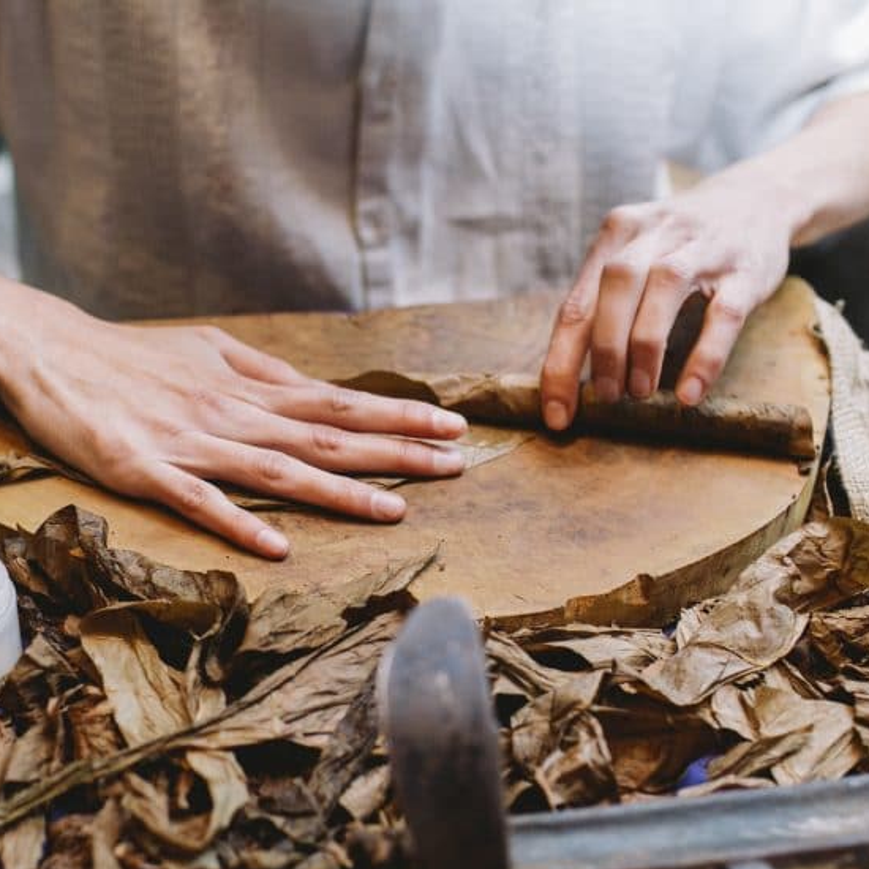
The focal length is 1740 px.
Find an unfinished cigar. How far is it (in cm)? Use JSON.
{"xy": [610, 416], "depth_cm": 72.3}
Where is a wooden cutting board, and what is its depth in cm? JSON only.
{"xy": [489, 512], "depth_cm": 68.9}
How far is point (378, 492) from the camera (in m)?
0.685
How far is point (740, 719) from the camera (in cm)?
61.7
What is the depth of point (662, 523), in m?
0.680
